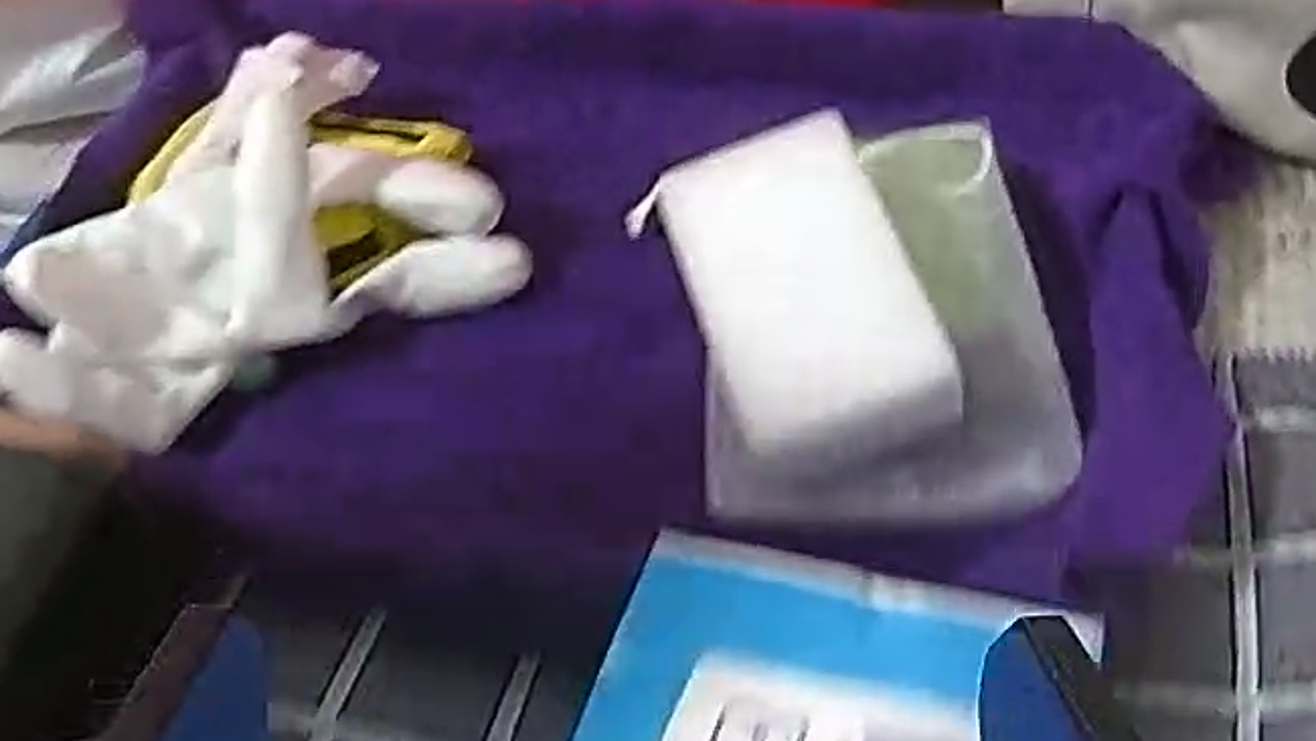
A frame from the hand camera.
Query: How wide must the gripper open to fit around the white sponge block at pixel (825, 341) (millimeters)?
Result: 49 mm
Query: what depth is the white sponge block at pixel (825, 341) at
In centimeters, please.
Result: 27.3 cm
